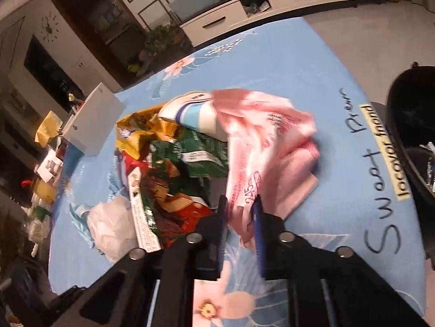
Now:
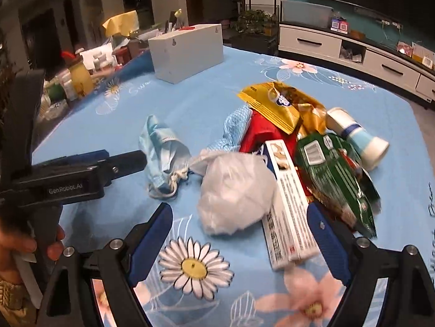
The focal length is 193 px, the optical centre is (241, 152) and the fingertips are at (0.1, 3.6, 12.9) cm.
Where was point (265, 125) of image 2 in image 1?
[129, 160]
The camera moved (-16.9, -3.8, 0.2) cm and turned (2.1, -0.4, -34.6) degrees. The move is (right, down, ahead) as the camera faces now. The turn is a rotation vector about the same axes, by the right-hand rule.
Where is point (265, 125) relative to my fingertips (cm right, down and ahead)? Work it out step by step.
In image 1: (129, 160)
Lens distortion: too large to triangulate
Depth by eye: about 23.8 cm
Right of the camera = (x - centre x) * depth / focal length = (265 - 241) * 23.8 / 193 = 3.0 cm
Down from the camera = (y - centre y) * depth / focal length = (125 - 152) * 23.8 / 193 = -3.3 cm
From the fingertips = (right, down, depth) - fingertips = (3.0, -3.3, 23.8) - (0.1, 3.6, 12.9) = (2.9, -6.9, 10.9) cm
Would closing now pinch that exact spot? no
